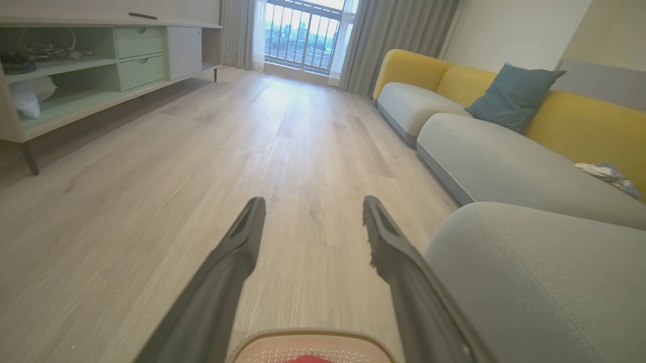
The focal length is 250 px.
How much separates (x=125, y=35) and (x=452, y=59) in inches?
143.05

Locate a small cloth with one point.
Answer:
(603, 174)

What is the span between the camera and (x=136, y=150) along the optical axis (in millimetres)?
1116

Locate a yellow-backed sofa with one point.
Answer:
(484, 126)

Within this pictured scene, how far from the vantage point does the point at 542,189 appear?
2.838 feet

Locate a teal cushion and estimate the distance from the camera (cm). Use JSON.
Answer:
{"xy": [510, 96], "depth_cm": 164.8}

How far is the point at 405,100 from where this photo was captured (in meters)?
2.134

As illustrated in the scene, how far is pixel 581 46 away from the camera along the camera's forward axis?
1.820 m

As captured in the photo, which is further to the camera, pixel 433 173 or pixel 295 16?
pixel 295 16

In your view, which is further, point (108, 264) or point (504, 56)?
point (504, 56)

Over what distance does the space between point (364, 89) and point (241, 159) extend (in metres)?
3.027

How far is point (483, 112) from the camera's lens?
1755 millimetres

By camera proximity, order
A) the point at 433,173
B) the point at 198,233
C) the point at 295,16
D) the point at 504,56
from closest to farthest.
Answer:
the point at 198,233
the point at 433,173
the point at 504,56
the point at 295,16

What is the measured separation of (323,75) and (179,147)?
2901 millimetres

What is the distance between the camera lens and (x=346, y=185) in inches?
48.93

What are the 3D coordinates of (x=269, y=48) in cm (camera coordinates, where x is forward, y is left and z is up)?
(360.8, 75.7, 185.4)

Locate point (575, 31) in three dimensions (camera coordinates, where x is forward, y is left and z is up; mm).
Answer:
(1799, -2001, 1124)

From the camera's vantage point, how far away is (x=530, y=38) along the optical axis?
2.188m

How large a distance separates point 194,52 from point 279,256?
5.602ft

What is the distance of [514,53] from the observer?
2343 millimetres
